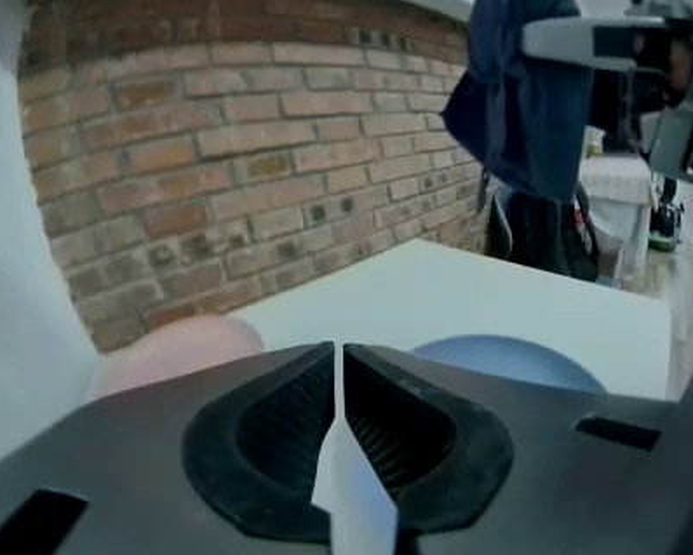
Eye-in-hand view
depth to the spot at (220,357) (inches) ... 15
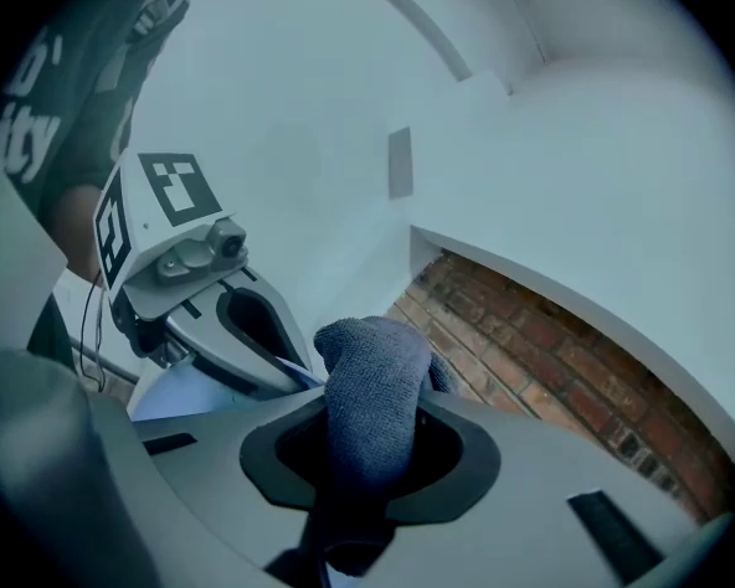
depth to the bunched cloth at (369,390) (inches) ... 3
